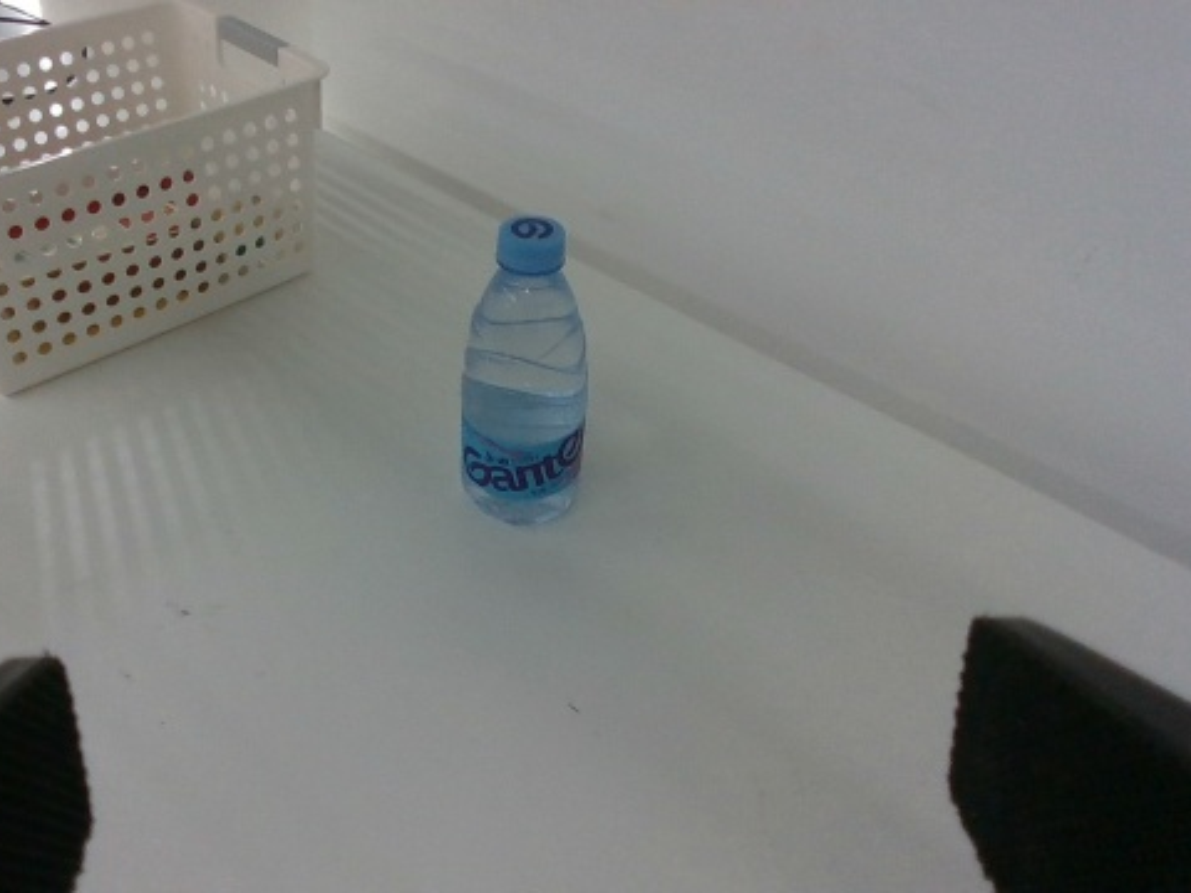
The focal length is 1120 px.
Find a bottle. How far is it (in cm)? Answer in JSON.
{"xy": [524, 363], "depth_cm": 53.8}
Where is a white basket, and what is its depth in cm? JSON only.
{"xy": [78, 157], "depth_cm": 61.4}
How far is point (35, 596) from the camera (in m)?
0.560
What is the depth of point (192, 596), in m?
0.563
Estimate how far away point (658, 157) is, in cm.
79.2
